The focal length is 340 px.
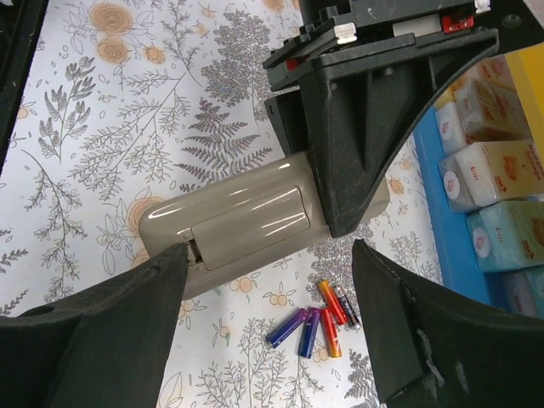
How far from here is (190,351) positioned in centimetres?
26.1

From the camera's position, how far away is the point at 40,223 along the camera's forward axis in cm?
25.3

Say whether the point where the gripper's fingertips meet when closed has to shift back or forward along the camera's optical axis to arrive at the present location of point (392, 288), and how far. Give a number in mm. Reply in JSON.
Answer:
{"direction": "back", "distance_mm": 49}

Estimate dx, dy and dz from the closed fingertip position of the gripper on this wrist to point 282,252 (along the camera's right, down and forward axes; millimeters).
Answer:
(7, 3, 21)

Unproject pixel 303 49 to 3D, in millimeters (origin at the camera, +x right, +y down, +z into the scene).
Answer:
(14, -70, 147)

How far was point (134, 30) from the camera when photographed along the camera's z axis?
13.40 inches

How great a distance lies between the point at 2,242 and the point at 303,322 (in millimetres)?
242

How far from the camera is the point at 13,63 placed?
286 millimetres

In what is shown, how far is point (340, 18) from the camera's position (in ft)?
0.404

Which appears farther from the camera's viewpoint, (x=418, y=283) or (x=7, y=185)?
(x=7, y=185)

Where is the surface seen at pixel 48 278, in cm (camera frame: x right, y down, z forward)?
(-16.5, 5.2, 24.4)

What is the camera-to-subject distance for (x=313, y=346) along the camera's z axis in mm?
289

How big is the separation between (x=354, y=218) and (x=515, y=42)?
14.0 cm

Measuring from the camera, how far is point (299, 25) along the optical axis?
43.2 cm

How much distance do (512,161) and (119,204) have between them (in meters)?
0.421

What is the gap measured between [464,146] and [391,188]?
0.355 feet

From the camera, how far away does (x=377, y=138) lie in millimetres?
161

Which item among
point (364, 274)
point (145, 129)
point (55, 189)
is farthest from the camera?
point (145, 129)

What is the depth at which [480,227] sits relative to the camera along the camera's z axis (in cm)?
37.9

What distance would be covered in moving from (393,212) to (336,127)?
0.259 meters

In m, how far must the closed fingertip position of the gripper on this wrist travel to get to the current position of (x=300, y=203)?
0.031

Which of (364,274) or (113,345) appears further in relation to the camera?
(364,274)

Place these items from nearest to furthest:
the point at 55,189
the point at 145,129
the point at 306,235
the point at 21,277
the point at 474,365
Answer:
the point at 474,365
the point at 306,235
the point at 21,277
the point at 55,189
the point at 145,129

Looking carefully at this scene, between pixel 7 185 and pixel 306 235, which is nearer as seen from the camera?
pixel 306 235

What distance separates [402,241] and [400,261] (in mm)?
23

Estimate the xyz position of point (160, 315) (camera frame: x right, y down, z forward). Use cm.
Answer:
(-3.8, 3.7, 11.3)

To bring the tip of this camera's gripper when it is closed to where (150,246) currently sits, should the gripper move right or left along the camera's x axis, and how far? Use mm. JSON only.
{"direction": "left", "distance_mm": 54}
